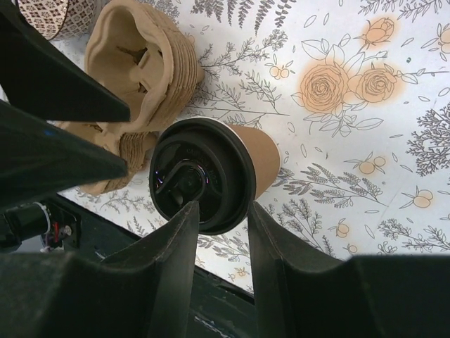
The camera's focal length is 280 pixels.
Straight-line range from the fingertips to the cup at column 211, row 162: 4.1 cm.
